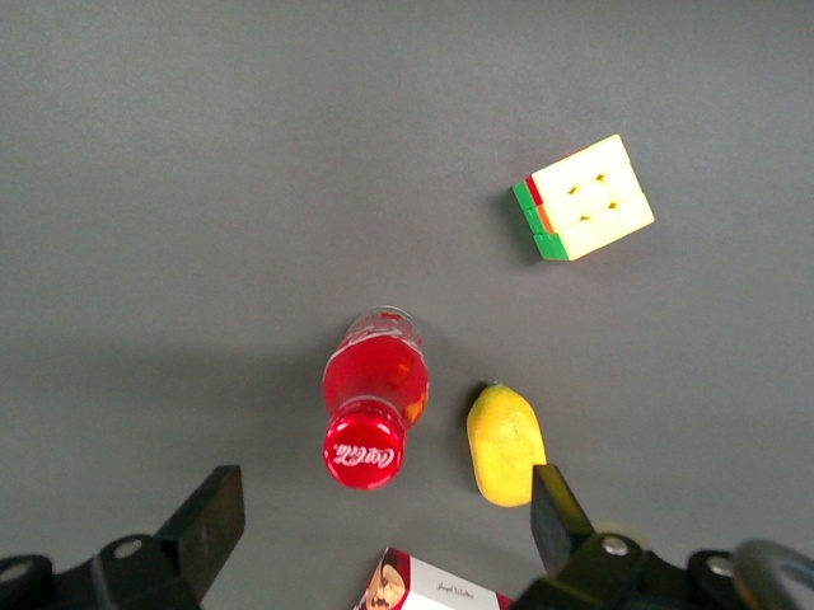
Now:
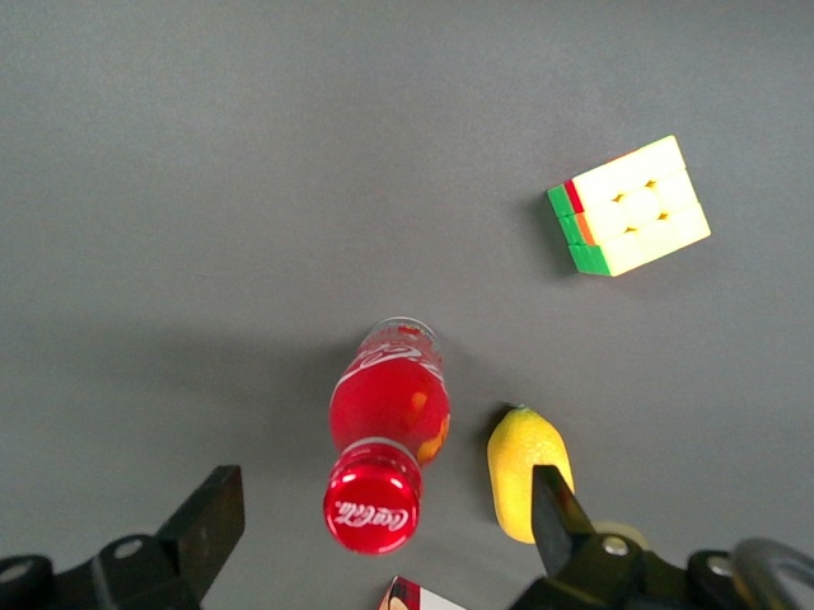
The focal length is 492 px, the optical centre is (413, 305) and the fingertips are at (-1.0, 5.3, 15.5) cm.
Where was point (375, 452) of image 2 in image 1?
[365, 404]
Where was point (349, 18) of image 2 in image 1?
[326, 34]
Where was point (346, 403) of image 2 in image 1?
[337, 373]
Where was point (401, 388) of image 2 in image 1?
[385, 359]
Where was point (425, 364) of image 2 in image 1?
[406, 341]
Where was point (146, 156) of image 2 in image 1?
[142, 165]
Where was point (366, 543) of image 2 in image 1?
[360, 479]
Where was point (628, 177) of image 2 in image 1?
[581, 172]
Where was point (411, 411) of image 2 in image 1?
[395, 376]
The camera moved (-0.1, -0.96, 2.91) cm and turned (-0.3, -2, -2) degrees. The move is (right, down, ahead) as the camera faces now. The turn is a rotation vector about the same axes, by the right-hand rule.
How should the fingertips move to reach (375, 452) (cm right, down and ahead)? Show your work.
Same point in image 1: (365, 404)
Lens distortion: small
Without the rotation = (365, 404) rotated by (0.3, 2, 2) degrees = (379, 400)
Disparity in y = 400 - 452 = -52 px
Pixels from centre = 400 - 305 = 95 px
Depth = (focal length * move down - pixels from centre * move ahead) / disparity = (492 * (-0.96) - 95 * 2.91) / (-52) = (-472.32 - 276.45) / (-52) = -748.77 / (-52) = 14.4 cm
Right of the camera = (x - centre x) * depth / focal length = (375 - 413) * 14.4 / 492 = -1.1 cm
Down from the camera = (y - centre y) * depth / focal length = (452 - 305) * 14.4 / 492 = 4.3 cm
From the fingertips = (right, down, depth) - fingertips = (-1.1, 4.3, 14.4) - (-1.0, 5.3, 15.5) = (-0.1, -1.0, -1.1) cm
Between the fingers? maybe
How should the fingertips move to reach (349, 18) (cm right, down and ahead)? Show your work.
Same point in image 1: (326, 34)
Lens distortion: small
Without the rotation = (326, 34) rotated by (0.3, 2, 2) degrees = (353, 29)
Disparity in y = 29 - 18 = 11 px
Pixels from centre = 29 - 305 = -276 px
Depth = (focal length * move down - pixels from centre * move ahead) / disparity = (492 * (-0.96) - (-276) * 2.91) / 11 = (-472.32 - (-803.16)) / 11 = 330.84 / 11 = 30.1 cm
Right of the camera: about -4.0 cm
Down from the camera: about -17.8 cm
From the fingertips = (right, down, depth) - fingertips = (-4.0, -17.8, 30.1) - (-1.0, 5.3, 15.5) = (-3.0, -23.1, 14.6) cm
Between the fingers? no
